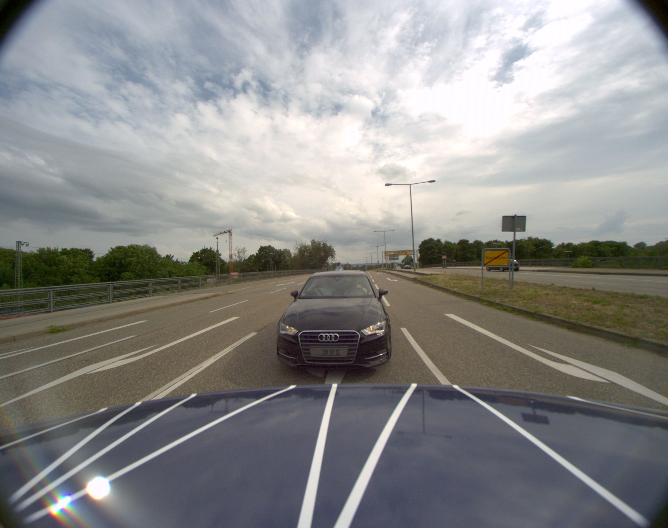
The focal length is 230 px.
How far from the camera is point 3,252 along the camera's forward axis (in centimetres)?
6397

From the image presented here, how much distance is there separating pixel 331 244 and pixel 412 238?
45.0 m

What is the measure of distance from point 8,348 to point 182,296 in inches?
350

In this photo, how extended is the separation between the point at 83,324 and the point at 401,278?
74.6ft

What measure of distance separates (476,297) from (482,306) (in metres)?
0.94

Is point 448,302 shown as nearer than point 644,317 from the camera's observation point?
No

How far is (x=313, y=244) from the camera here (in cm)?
7157

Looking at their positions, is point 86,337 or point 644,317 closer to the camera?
point 644,317

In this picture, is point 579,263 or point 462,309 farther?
point 579,263

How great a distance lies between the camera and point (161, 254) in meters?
72.6

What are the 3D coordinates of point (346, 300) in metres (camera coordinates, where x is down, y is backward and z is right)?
(0.75, -5.22, 0.25)

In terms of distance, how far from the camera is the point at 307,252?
79283mm

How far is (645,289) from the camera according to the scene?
9.51 m

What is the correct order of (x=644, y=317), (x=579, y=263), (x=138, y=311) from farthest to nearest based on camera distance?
(x=579, y=263) > (x=138, y=311) > (x=644, y=317)

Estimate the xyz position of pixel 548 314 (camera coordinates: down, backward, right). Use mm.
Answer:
(1243, -6155, 5597)

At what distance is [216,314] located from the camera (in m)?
8.93

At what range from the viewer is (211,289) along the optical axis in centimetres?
1837

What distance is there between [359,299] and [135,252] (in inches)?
3300

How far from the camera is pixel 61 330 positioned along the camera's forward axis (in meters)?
7.08

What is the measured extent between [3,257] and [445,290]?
108 metres

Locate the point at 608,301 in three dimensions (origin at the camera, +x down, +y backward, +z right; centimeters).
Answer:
(96, -645, 753)

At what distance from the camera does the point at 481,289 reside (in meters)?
10.8

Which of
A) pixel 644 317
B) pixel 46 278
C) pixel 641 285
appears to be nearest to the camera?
pixel 644 317
